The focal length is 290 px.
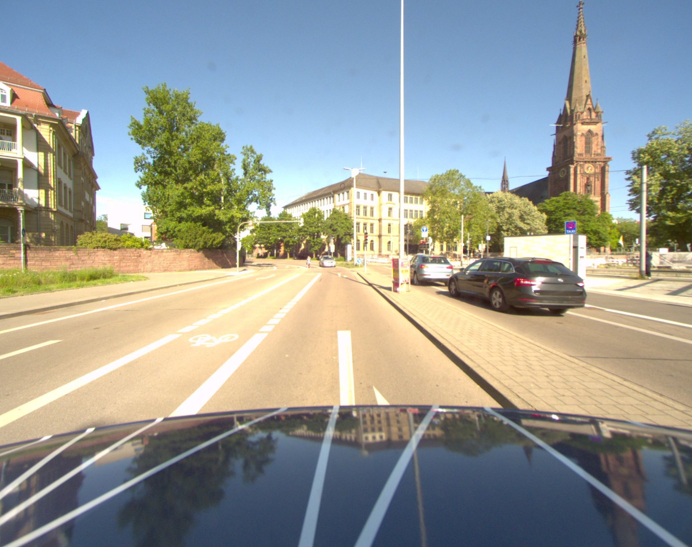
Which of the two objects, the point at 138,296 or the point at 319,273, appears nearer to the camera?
the point at 138,296

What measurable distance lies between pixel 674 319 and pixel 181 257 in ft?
107

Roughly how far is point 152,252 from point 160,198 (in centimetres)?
1179

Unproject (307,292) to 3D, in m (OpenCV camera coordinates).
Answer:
(-1.83, 0.86, 13.78)

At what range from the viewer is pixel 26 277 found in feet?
43.8

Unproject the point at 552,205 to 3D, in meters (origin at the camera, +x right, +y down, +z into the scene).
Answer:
(56.01, -18.71, 80.88)

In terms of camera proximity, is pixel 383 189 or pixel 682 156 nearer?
pixel 682 156

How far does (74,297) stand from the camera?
1175 centimetres

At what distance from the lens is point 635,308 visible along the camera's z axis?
9.79 meters

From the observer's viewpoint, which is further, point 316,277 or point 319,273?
point 319,273

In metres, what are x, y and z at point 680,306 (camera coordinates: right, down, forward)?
(10.89, 1.04, 10.00)

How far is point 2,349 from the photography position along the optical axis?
5.70 m

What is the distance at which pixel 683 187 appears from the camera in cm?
4012

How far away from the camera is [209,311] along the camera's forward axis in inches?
367

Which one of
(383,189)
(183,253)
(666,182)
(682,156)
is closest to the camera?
(183,253)

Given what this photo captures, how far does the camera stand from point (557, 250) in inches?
706

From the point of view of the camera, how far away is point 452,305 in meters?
9.63

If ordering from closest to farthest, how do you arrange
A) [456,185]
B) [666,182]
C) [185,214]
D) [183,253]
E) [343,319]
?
1. [343,319]
2. [183,253]
3. [185,214]
4. [666,182]
5. [456,185]

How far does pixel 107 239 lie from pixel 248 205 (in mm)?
15377

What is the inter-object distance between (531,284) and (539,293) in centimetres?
30

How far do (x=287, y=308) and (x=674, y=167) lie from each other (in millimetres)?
58171

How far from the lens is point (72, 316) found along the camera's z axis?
8853mm

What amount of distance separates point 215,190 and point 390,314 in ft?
95.3
